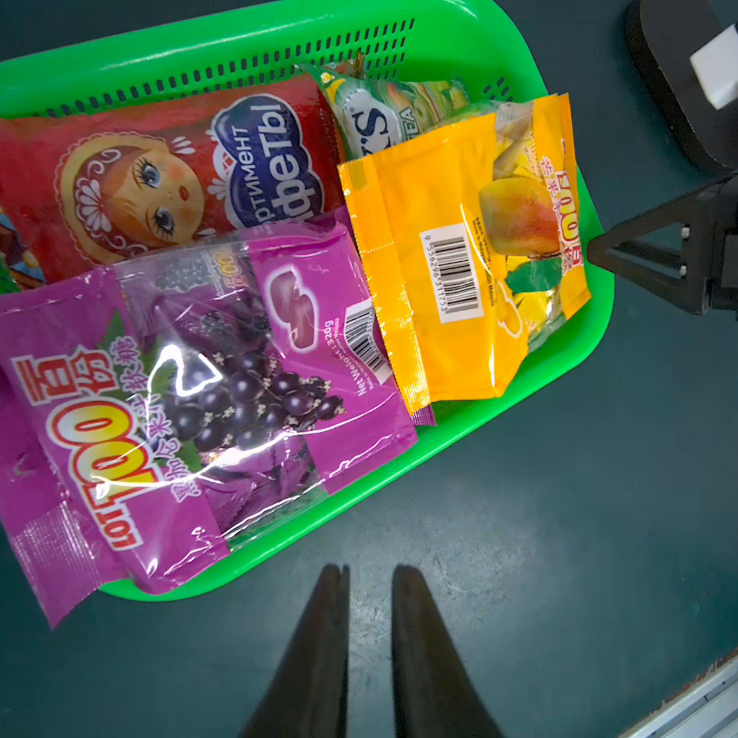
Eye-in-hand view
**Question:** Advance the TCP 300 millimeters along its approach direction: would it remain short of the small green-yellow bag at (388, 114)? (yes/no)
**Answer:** No

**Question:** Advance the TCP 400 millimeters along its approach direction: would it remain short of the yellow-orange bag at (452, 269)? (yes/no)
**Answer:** No

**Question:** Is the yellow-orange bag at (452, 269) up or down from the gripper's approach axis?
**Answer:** Shift up.

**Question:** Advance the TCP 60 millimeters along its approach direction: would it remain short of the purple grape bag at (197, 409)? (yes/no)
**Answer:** Yes

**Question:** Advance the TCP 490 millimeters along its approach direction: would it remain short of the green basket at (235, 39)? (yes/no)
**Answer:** No

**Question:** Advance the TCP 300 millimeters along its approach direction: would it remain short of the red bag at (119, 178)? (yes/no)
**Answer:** No

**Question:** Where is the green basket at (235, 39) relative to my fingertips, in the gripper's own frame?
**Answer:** You'd move 7.9 centimeters left, 13.5 centimeters up and 22.6 centimeters forward.

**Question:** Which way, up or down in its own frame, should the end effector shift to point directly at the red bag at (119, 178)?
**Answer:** In the gripper's own frame, pointing straight at the red bag at (119, 178) requires the gripper to move up.

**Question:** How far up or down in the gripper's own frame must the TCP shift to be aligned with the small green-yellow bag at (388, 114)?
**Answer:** Move the gripper 10.0 centimeters up.

